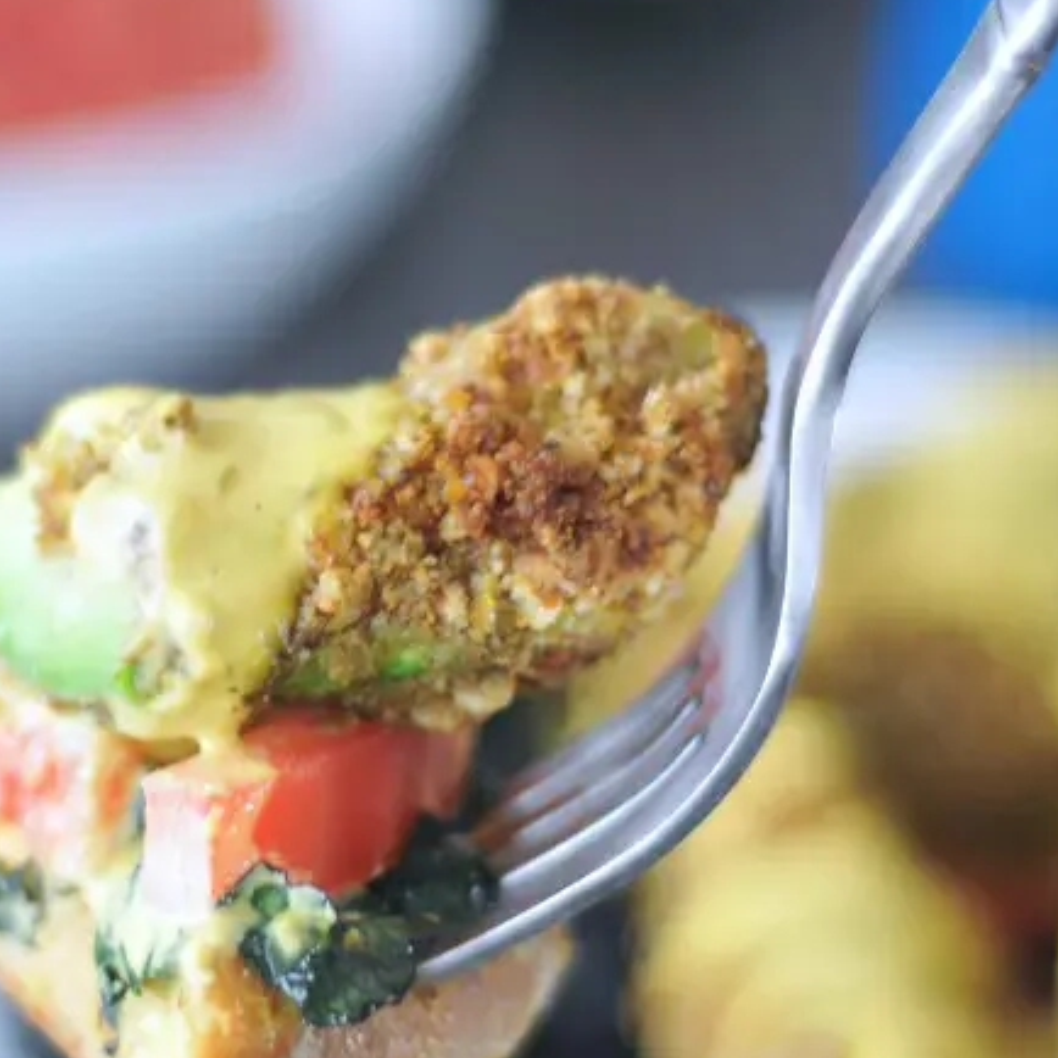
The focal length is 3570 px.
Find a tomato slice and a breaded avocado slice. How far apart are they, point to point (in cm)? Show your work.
Tomato slice: pixel (296, 805), depth ~ 28.2 cm
Breaded avocado slice: pixel (364, 520), depth ~ 27.7 cm
Difference across the image ~ 2.3 cm
Depth difference = 28.2 - 27.7 = 0.5 cm
Total distance = sqrt(difference across the image**2 + depth difference**2) = sqrt(2.3**2 + 0.5**2) = 2.4 cm
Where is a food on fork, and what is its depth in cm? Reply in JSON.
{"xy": [291, 703], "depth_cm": 28.5}
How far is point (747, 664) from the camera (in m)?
0.290
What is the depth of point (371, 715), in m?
0.289
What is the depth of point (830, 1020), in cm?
39.3
